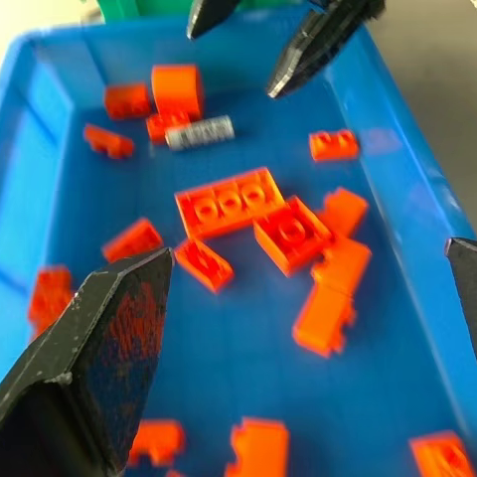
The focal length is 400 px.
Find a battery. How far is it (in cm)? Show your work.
Location: (200, 132)
Endpoints: (166, 140), (233, 126)
Size in the image = √((233 − 166)² + (140 − 126)²) = 68 px
Real size ≈ 4.6 cm
Distance from the camera = focal length × real size / size in the image = 400 × 4.6 / 68 = 27.1 cm
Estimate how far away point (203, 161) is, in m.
0.266
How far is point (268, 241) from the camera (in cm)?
21.0
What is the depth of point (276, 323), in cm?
20.5
